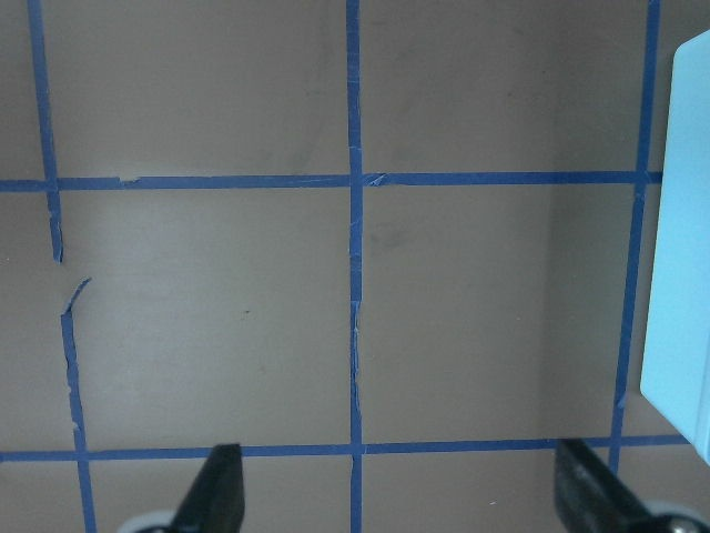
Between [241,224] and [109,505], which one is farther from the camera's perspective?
[109,505]

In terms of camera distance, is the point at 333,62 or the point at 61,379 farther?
the point at 61,379

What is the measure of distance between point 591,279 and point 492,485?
0.211 m

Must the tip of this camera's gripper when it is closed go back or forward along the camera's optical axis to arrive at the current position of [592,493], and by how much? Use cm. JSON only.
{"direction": "back", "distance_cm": 4.0}

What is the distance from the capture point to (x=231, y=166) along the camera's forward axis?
417mm

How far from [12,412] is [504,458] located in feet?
1.451

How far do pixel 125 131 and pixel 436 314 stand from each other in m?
0.295

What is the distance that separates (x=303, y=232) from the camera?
430 millimetres

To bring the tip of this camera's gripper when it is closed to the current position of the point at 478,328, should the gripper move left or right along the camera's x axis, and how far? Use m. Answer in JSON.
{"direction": "right", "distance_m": 0.094}

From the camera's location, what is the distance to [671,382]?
411 mm

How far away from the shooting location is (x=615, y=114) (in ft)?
1.372

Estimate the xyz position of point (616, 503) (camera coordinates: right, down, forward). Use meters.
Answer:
(0.056, 0.051, 0.111)

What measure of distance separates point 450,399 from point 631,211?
22.3cm

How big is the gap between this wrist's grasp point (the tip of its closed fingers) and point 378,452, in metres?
0.329

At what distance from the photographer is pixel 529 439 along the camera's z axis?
0.471 meters

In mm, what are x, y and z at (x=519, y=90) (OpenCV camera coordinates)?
(130, -141, 412)

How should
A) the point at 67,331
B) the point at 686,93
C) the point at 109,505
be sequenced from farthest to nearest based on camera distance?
the point at 109,505 > the point at 67,331 > the point at 686,93

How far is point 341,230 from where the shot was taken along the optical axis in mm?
430

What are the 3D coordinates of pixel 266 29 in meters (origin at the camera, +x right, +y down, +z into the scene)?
(-0.070, -0.183, 0.398)

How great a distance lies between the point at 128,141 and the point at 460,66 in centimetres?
27.1

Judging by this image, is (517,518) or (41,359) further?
(517,518)

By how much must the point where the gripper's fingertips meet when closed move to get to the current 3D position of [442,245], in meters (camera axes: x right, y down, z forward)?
(0.060, -0.075, 0.275)

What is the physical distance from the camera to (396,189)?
1.394ft

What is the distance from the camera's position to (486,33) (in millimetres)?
404

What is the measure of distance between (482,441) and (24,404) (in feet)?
1.340

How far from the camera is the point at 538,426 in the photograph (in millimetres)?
469

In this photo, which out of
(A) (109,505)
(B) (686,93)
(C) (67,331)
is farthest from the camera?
(A) (109,505)
